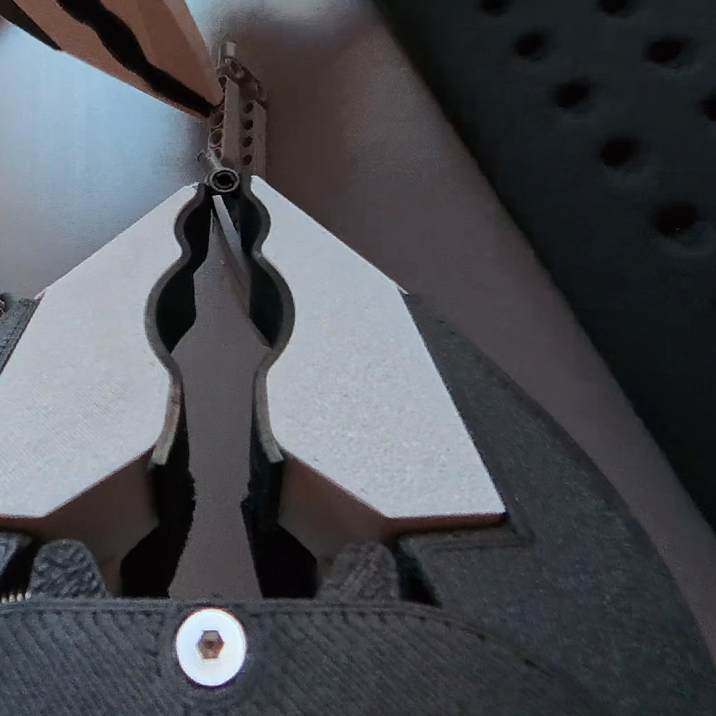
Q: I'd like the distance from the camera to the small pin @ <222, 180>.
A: Estimated at 0.131 meters.
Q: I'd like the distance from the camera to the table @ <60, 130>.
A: Estimated at 0.242 meters.
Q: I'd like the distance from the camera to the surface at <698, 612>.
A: Estimated at 0.148 meters.
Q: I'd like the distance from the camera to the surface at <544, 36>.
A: Estimated at 0.167 meters.
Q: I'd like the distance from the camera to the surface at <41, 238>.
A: Estimated at 0.226 meters.
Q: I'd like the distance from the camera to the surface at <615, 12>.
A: Estimated at 0.168 meters.
